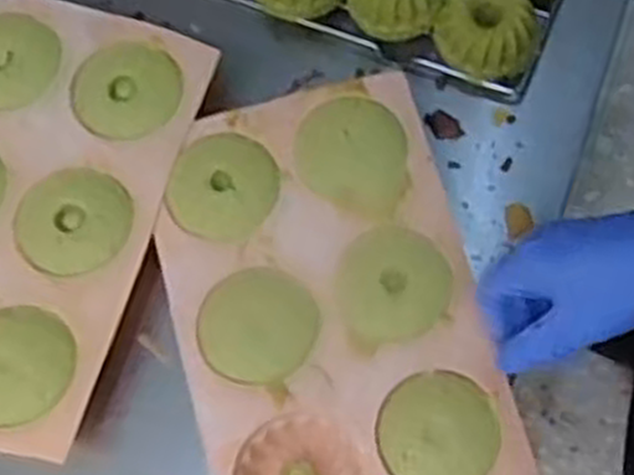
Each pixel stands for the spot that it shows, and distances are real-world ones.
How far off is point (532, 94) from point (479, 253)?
0.386ft

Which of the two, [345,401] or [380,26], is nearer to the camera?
[345,401]

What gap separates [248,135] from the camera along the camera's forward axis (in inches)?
24.15

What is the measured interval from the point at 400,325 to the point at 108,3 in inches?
12.44

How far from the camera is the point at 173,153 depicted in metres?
0.618

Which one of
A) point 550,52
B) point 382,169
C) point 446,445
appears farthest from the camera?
point 550,52

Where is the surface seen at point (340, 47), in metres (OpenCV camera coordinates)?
(0.017, -0.130, 0.661)

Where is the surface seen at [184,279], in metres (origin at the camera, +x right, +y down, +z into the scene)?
(-0.077, 0.025, 0.589)

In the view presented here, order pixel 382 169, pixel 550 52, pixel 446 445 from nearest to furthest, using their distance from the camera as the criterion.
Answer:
pixel 446 445 → pixel 382 169 → pixel 550 52

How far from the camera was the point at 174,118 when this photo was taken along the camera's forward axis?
0.623 metres

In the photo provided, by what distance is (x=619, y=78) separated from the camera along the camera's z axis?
1425mm

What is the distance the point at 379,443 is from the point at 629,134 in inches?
38.92

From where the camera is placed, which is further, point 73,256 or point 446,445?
point 73,256

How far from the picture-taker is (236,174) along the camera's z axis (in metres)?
0.600

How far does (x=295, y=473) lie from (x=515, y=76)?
0.932 feet

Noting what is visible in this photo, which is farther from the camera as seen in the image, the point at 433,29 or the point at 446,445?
the point at 433,29

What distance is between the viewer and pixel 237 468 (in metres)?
0.567

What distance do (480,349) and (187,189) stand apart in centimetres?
20.2

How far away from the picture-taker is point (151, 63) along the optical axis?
0.632 metres

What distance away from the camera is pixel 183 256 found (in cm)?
59.4

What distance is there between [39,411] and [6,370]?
0.030m

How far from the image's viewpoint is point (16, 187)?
621 millimetres

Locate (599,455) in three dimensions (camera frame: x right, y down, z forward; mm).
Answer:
(377, 293, 1259)
